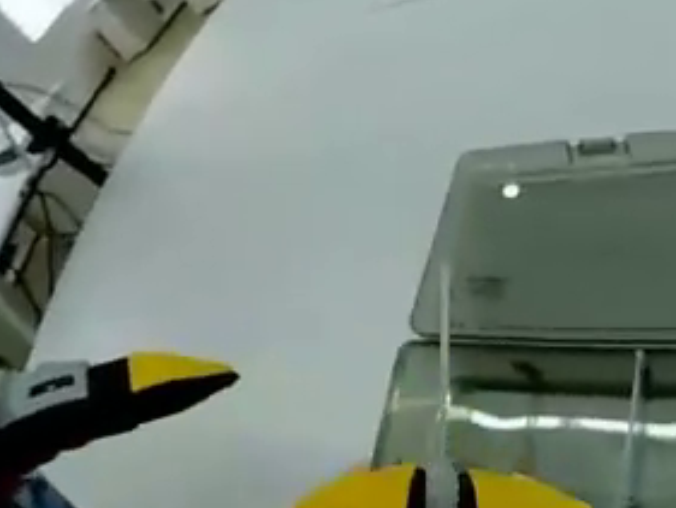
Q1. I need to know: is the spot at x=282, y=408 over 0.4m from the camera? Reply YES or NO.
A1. NO

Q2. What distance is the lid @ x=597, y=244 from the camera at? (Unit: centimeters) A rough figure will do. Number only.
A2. 22

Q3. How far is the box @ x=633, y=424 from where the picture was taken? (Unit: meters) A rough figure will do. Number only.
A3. 0.19

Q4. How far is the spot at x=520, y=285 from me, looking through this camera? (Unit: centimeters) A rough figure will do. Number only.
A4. 23

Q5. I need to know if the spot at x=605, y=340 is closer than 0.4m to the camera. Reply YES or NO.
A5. YES

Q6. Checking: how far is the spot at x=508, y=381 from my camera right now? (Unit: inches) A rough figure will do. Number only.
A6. 9

